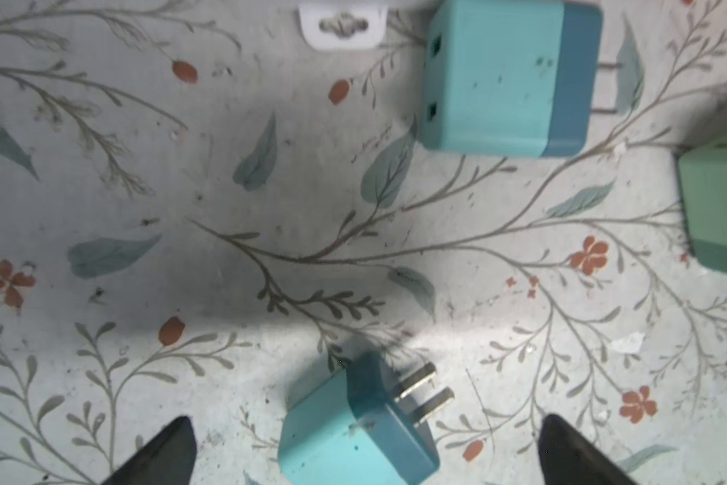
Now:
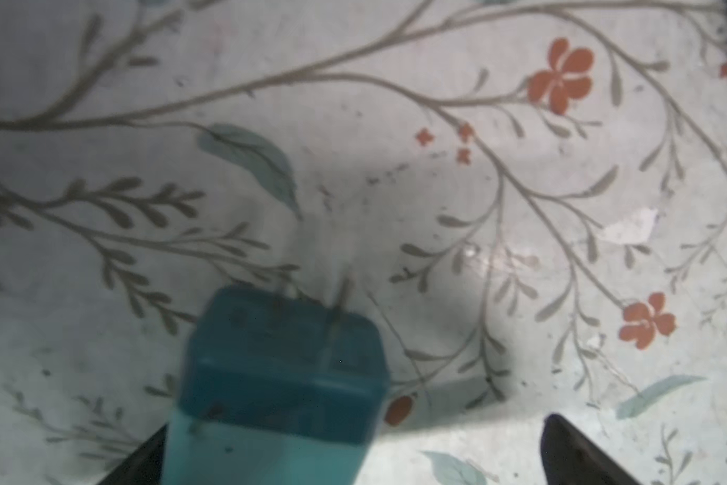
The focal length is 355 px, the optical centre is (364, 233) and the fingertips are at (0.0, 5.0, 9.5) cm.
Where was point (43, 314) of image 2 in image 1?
[277, 364]
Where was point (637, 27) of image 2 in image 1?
[633, 232]
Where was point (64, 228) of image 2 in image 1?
[305, 315]
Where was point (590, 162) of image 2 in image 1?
[605, 302]
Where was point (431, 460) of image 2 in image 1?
out of view
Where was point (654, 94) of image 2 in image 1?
[642, 268]
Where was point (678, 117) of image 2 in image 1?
[656, 281]
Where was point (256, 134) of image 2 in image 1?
[419, 274]
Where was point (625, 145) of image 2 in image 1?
[625, 295]
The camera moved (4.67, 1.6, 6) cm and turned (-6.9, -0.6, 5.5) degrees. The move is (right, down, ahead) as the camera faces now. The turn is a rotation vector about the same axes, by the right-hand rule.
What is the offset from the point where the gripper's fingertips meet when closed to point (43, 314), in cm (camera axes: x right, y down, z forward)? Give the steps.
In image 1: (277, 364)
Lens distortion: small
Corrected for the turn = (277, 364) rotated by (6.9, 0.6, -5.5) degrees = (294, 324)
Shift in x = 294 - 43 = 251 px
Pixels from centre = 294 - 364 = -70 px
Depth = (focal length * move right - pixels from centre * move ahead) / shift = (355 * 4.67 - (-70) * 6) / 251 = (1657.85 - (-420)) / 251 = 2077.85 / 251 = 8.3 cm
Right of the camera = (x - centre x) * depth / focal length = (43 - 364) * 8.3 / 355 = -7.5 cm
Down from the camera = (y - centre y) * depth / focal length = (314 - 233) * 8.3 / 355 = 1.9 cm
From the fingertips = (right, down, depth) - fingertips = (-7.5, 1.9, 8.3) - (0.0, 5.0, 9.5) = (-7.5, -3.1, -1.2) cm
Between the fingers? no
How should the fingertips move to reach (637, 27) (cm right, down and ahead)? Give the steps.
In image 1: (633, 232)
Lens distortion: small, but non-square pixels can throw off triangulation
Depth ≈ 8.0 cm
Right of the camera ≈ 6.2 cm
Down from the camera ≈ -4.4 cm
From the fingertips = (right, down, depth) - fingertips = (6.2, -4.4, 8.0) - (0.0, 5.0, 9.5) = (6.2, -9.4, -1.5) cm
Between the fingers? no
